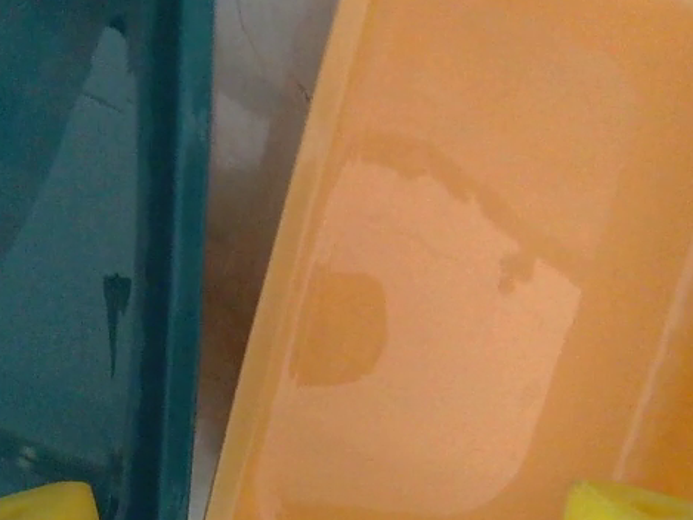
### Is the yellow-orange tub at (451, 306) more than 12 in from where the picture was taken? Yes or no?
No.

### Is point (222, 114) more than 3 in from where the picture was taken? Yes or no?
Yes.

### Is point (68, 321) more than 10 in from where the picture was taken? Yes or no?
No.

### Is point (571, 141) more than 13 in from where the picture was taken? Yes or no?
No.

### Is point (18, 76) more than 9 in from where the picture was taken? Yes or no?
No.

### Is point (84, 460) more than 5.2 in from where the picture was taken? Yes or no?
Yes.

